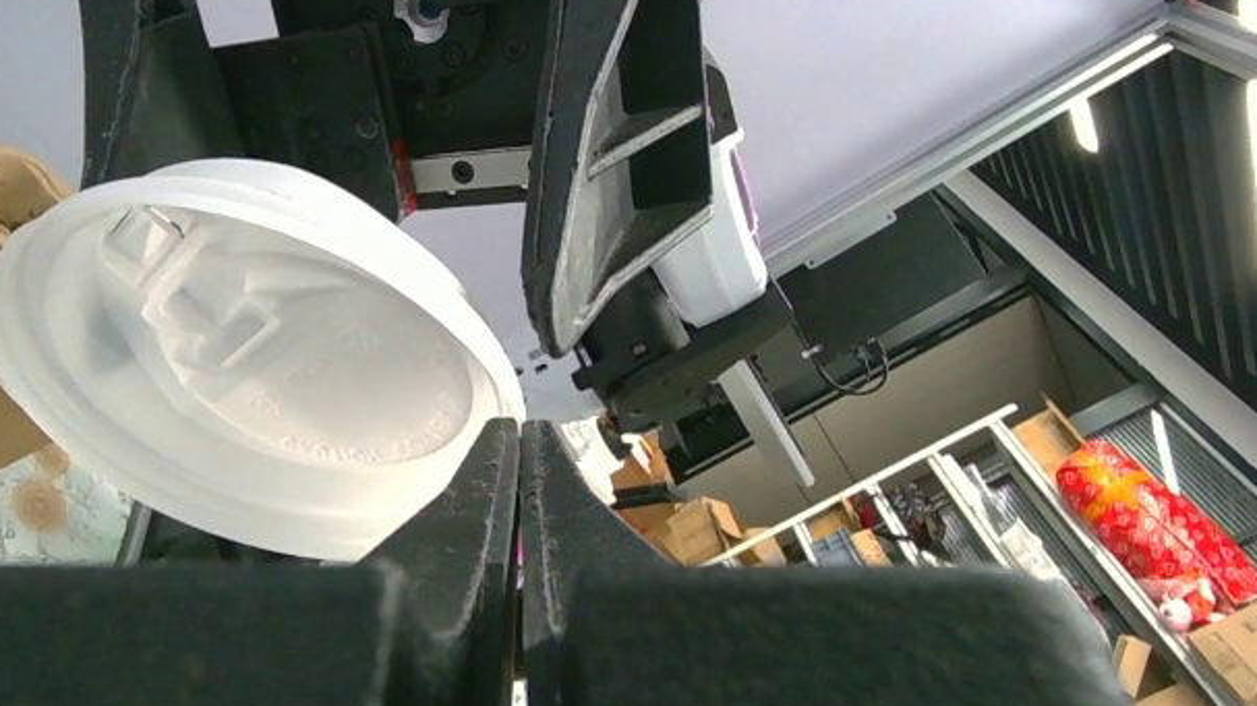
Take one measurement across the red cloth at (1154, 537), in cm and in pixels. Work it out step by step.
True size ≈ 38.3 cm
Opposite edges: (1127, 568), (1188, 500)
Size in the image = √((1188 - 1127)² + (568 - 500)²) = 91 px
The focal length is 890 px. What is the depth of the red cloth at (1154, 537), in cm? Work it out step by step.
Distance from the camera = focal length × true size / size in the image = 890 × 38.3 / 91 = 374.6 cm
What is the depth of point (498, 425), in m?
0.139
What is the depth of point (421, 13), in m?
0.218
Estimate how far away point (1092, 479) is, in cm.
382.7
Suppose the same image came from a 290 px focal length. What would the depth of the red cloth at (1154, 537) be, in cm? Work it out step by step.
Distance from the camera = focal length × true size / size in the image = 290 × 38.3 / 91 = 122.1 cm
